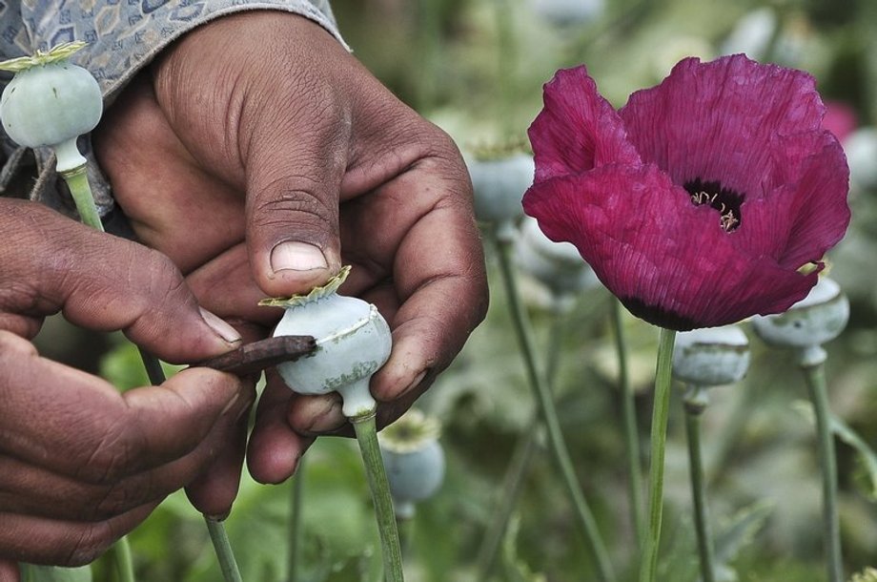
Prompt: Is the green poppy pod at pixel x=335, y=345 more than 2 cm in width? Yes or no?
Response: yes

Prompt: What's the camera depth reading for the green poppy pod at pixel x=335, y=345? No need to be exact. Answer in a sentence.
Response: It's 60 cm away.

